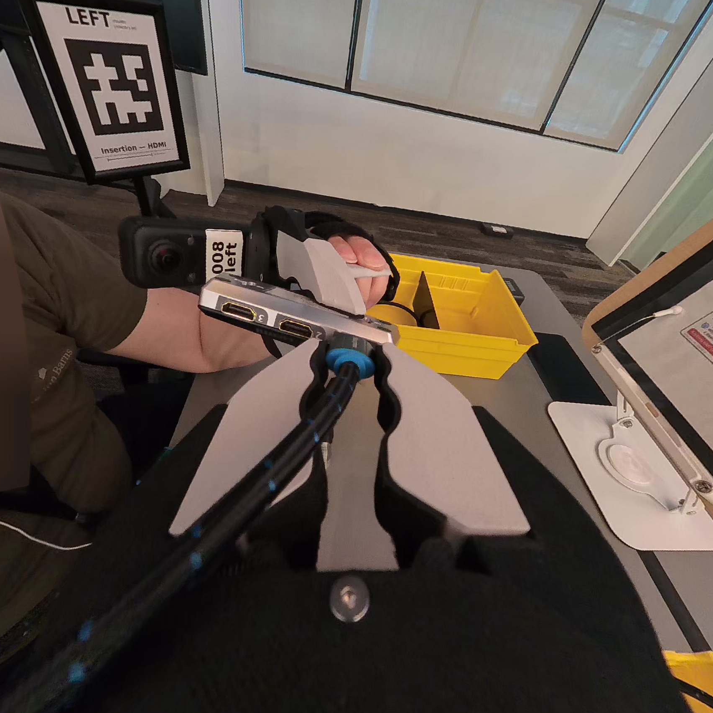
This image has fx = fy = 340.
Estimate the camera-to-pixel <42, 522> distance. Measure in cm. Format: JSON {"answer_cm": 32}
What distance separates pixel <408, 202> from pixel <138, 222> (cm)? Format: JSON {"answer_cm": 307}
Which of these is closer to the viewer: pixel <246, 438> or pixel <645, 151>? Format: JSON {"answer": "pixel <246, 438>"}
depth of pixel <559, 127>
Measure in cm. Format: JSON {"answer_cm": 270}
